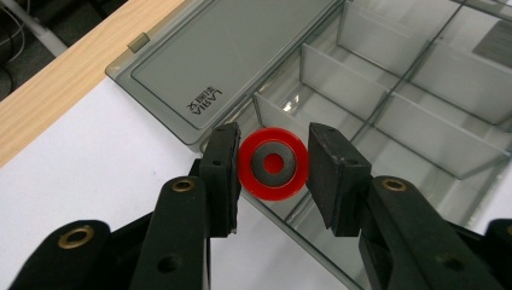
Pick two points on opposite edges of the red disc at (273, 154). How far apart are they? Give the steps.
Physical size ≈ 2.5 cm
Edge pixels: (273, 128), (273, 199)
Size in pixels = 199 - 128 = 71 px
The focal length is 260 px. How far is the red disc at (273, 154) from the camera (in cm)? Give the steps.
Depth = focal length · physical size / size in pixels = 260 · 2.5 / 71 = 9.2 cm
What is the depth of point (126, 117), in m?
0.221
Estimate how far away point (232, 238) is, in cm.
17.1
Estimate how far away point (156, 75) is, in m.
0.227
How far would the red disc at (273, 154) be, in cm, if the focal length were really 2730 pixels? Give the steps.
Depth = focal length · physical size / size in pixels = 2730 · 2.5 / 71 = 96.1 cm
